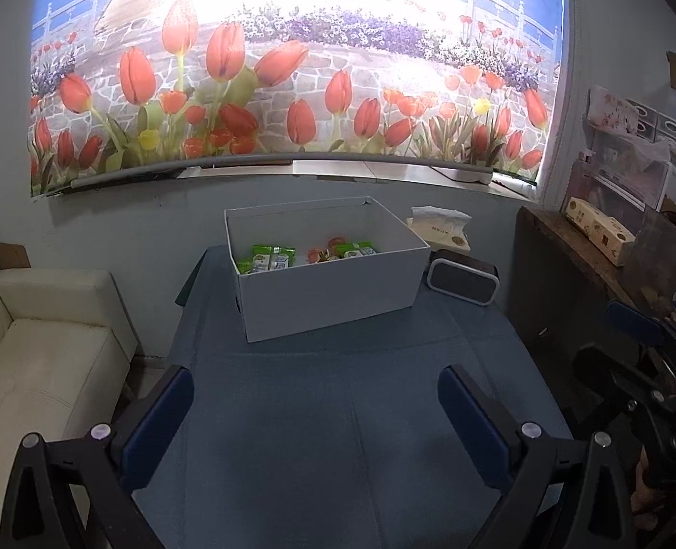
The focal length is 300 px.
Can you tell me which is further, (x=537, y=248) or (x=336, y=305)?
(x=537, y=248)

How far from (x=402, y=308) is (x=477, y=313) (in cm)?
14.8

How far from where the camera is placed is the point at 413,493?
249 mm

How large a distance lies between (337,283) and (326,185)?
345 mm

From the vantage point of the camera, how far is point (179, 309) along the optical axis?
2.659 feet

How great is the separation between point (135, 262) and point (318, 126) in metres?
0.614

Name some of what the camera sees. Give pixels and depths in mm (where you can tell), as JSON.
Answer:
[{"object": "white open box", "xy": [328, 292], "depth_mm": 407}, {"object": "wooden shelf", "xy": [579, 256]}, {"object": "white sofa", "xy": [33, 361]}, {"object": "blue-covered table", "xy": [324, 410], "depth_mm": 330}]

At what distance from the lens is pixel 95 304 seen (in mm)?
643

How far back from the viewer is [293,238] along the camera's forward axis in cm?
56.7

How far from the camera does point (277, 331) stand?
412 millimetres

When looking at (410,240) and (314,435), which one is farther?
(410,240)

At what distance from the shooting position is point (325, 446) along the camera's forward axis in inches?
11.47

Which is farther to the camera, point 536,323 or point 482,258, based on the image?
point 536,323

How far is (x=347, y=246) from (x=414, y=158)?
0.292m

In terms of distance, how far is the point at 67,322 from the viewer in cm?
65.0

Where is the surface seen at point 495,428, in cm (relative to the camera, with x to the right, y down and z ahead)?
(4.6, 4.4, 6.9)

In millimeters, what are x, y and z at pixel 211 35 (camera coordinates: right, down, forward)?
(-235, -472, 399)

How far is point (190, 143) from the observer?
526 millimetres
